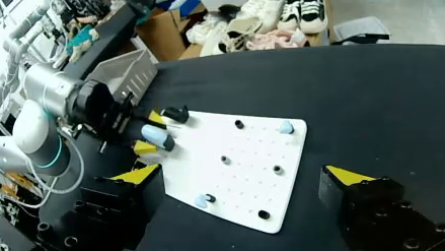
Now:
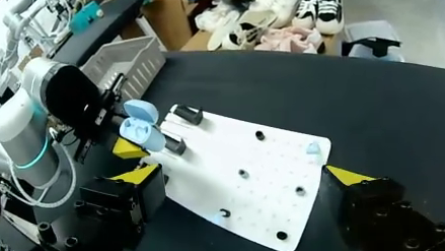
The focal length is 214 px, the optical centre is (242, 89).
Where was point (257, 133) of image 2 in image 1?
[237, 122]
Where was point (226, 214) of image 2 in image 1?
[211, 199]
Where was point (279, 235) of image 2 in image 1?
[261, 214]
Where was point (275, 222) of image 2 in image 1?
[257, 202]
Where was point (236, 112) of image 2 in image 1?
[220, 107]
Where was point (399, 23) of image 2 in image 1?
[388, 17]
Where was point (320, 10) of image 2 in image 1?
[303, 11]
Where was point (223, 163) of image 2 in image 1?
[208, 153]
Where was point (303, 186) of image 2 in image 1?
[280, 165]
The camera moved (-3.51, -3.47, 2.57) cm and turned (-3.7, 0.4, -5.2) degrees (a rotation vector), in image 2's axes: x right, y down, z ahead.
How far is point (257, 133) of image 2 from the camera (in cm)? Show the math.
Same point in image 1: (237, 122)
Lens distortion: small
Without the rotation = (237, 122) rotated by (3.7, -0.4, 5.2) degrees = (233, 107)
Parallax in y = 107 - 133 = -26 px
Pixels from centre = 107 - 89 = 18 px
Depth = (focal length * move down - pixels from centre * move ahead) / parallax = (214 * (-3.47) - 18 * 2.57) / (-26) = (-742.58 - 46.26) / (-26) = -788.84 / (-26) = 30.3 cm
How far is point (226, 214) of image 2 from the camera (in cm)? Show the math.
Same point in image 1: (211, 199)
Lens distortion: too large to triangulate
Estimated depth ~ 23.7 cm
